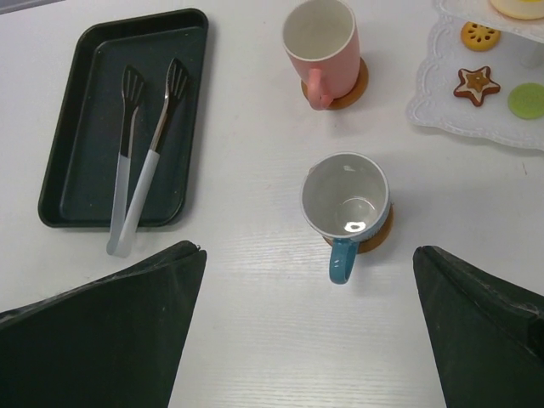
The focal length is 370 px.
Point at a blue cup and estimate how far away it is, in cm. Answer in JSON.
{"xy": [347, 197], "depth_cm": 42.3}
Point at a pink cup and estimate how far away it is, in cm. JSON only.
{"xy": [321, 38], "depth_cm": 40.8}
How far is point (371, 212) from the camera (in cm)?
42.8
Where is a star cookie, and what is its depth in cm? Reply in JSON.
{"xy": [476, 83], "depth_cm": 42.9}
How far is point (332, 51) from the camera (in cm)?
41.2
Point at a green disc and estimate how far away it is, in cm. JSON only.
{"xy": [529, 100], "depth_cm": 41.4}
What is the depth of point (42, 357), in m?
0.06
